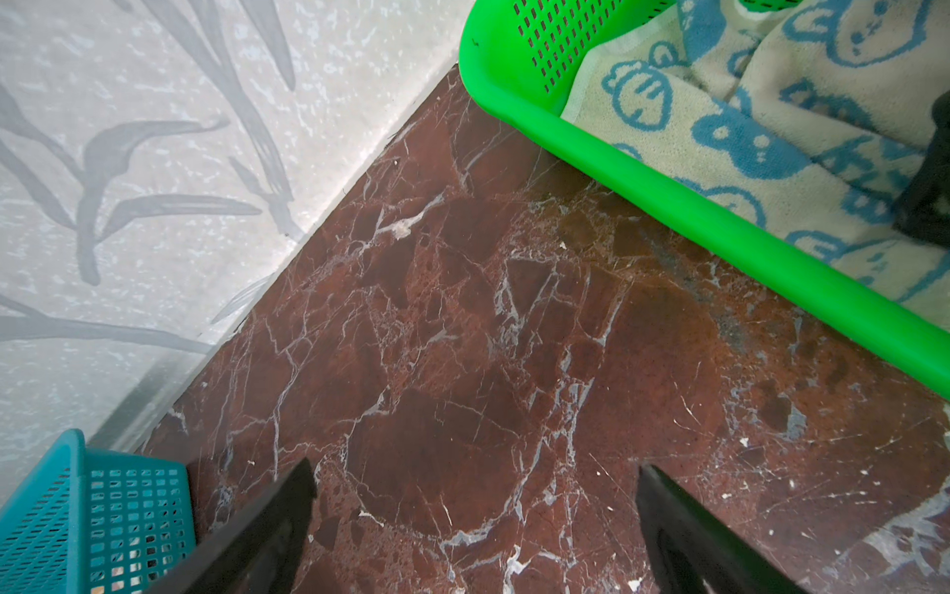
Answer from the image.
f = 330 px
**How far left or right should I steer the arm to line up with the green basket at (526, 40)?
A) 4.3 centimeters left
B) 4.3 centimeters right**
B

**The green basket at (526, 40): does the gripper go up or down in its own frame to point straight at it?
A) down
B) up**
B

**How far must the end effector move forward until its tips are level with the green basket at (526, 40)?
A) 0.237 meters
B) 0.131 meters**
A

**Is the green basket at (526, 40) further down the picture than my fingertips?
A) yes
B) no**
B

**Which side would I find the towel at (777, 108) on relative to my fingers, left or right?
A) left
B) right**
B

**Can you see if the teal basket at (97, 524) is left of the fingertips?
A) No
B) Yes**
B

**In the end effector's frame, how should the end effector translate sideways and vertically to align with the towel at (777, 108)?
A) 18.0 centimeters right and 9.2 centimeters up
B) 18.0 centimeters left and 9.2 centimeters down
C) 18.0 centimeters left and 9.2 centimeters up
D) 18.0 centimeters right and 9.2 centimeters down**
A

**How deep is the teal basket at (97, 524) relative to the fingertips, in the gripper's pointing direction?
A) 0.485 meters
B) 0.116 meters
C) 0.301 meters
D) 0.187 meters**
B

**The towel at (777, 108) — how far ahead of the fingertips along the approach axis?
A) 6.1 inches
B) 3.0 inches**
A

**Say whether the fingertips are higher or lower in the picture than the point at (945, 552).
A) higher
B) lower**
A

